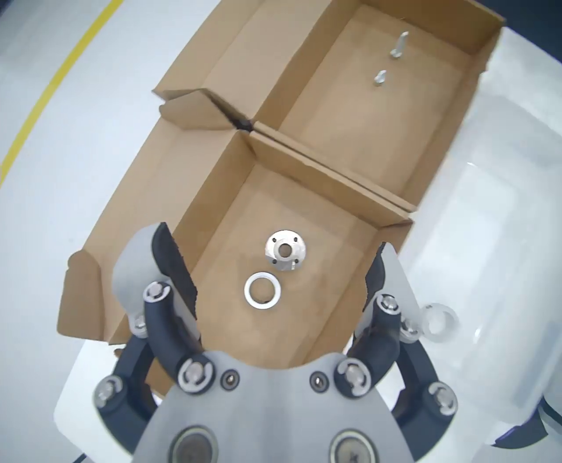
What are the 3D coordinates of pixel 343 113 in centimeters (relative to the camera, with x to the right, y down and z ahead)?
(10.3, -18.1, 30.7)

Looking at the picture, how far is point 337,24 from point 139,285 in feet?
1.395

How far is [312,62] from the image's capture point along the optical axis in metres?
0.297

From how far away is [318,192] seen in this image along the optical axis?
0.291 m

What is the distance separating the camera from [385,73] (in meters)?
0.288

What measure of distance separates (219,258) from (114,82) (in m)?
1.475

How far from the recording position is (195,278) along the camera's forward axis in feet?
0.999

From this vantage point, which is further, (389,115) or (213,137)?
(389,115)

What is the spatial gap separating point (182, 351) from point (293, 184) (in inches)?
10.51

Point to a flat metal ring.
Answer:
(263, 290)

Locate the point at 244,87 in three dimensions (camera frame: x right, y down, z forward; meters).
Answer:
(-0.041, -0.205, 0.284)

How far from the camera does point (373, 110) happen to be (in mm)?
303

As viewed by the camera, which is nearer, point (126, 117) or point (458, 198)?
point (458, 198)

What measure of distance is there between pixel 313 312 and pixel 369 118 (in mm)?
292

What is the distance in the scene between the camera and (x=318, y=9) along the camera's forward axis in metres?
0.259

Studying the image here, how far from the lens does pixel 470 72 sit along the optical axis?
0.273 meters

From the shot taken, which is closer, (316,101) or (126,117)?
(316,101)

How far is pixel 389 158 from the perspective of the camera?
29.5 centimetres

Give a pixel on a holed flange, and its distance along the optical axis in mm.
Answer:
(285, 251), 290 mm
